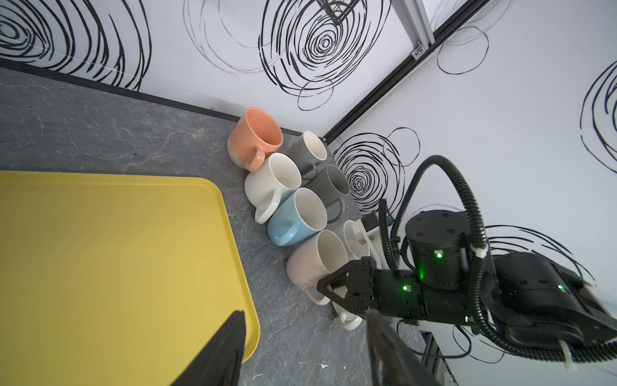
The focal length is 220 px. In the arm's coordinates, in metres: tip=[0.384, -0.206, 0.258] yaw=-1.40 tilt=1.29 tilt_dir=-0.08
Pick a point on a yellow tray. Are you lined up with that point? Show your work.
Yellow tray: at (123, 280)
Spot straight below the gripper: (155, 371)
Error right in the image ≈ -0.065 m
Error up in the image ≈ 0.075 m
Image right, in the arm's axes = (cos(yaw), sin(yaw)) = (cos(-1.40), sin(-1.40)) = (0.170, -0.985)
Image up, in the arm's axes = (-sin(yaw), cos(yaw)) = (0.985, 0.170)
Move = error right × image right + error up × image up = -0.065 × (0.170, -0.985) + 0.075 × (0.985, 0.170) = (0.063, 0.077) m
New position = tip + move = (0.384, -0.206) + (0.063, 0.077) = (0.447, -0.129) m
Length of the move = √(0.063² + 0.077²) = 0.099 m
Lined up (within 0.02 m)? 0.099 ≥ 0.02, so no
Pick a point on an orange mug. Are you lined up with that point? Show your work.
Orange mug: at (255, 138)
Spot straight below the gripper: (155, 371)
Error right in the image ≈ 0.016 m
Error up in the image ≈ 0.317 m
Image right, in the arm's axes = (cos(yaw), sin(yaw)) = (cos(-1.40), sin(-1.40)) = (0.170, -0.985)
Image up, in the arm's axes = (-sin(yaw), cos(yaw)) = (0.985, 0.170)
Move = error right × image right + error up × image up = 0.016 × (0.170, -0.985) + 0.317 × (0.985, 0.170) = (0.315, 0.038) m
New position = tip + move = (0.384, -0.206) + (0.315, 0.038) = (0.699, -0.168) m
Length of the move = √(0.315² + 0.038²) = 0.317 m
Lined up (within 0.02 m)? 0.317 ≥ 0.02, so no
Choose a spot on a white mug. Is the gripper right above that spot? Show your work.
White mug: at (275, 181)
Spot straight below the gripper: (155, 371)
Error right in the image ≈ 0.071 m
Error up in the image ≈ 0.253 m
Image right, in the arm's axes = (cos(yaw), sin(yaw)) = (cos(-1.40), sin(-1.40)) = (0.170, -0.985)
Image up, in the arm's axes = (-sin(yaw), cos(yaw)) = (0.985, 0.170)
Move = error right × image right + error up × image up = 0.071 × (0.170, -0.985) + 0.253 × (0.985, 0.170) = (0.261, -0.027) m
New position = tip + move = (0.384, -0.206) + (0.261, -0.027) = (0.645, -0.233) m
Length of the move = √(0.261² + (-0.027)²) = 0.262 m
Lined up (within 0.02 m)? 0.262 ≥ 0.02, so no
